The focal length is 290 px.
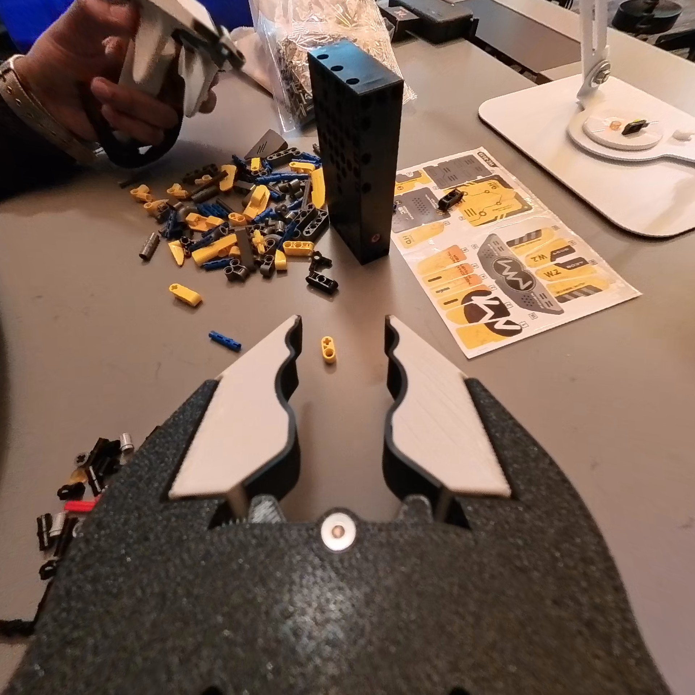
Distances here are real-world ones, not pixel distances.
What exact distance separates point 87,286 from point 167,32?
180 millimetres

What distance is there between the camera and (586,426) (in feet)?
0.514

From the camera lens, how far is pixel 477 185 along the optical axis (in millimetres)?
255

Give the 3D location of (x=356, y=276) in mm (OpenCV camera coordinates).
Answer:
(7, -53, 215)

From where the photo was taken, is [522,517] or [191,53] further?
[191,53]

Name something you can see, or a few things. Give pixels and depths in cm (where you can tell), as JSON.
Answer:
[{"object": "plastic bag", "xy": [308, 45]}, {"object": "black perforated block", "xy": [357, 161], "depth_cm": 15.4}, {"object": "grey table", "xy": [94, 338], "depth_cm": 20.1}, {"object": "blue pin", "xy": [224, 340], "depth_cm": 18.8}, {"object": "sticker sheet", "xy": [508, 256], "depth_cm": 21.6}]

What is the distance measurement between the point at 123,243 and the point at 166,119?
11.6cm

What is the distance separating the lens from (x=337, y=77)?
0.136m

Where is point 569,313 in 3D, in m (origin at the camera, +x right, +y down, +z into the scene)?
(0.145, -0.022, 0.190)

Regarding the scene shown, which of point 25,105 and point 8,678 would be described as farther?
point 25,105

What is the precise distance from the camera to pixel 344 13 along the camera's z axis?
1.052 ft

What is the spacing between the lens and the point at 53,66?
22.9cm

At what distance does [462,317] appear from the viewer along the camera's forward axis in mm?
193

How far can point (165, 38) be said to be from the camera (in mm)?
188

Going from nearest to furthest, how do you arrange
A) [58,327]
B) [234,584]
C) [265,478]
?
[234,584] < [265,478] < [58,327]

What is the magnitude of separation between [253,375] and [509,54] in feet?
1.733

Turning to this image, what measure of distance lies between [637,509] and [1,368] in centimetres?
37.6

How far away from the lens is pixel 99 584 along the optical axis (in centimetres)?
4.9
